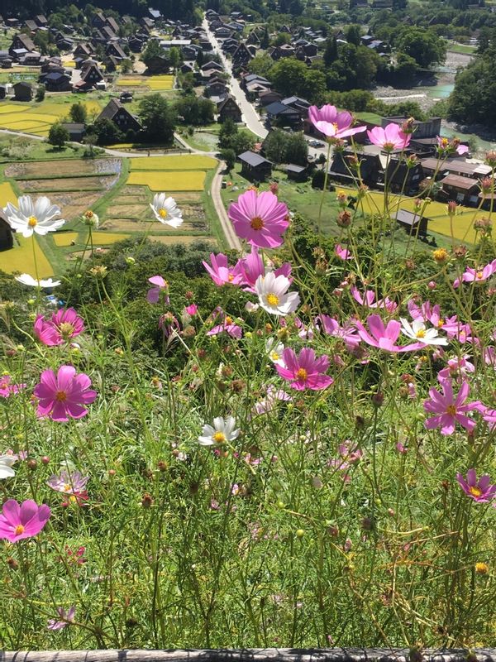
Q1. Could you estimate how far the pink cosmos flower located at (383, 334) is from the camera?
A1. 116.4 centimeters

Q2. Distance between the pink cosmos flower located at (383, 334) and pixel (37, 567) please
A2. 49.6 centimeters

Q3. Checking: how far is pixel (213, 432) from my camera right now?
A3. 116.7 centimeters

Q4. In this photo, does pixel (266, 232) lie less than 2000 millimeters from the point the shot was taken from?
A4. yes

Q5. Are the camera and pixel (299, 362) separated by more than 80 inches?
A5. no

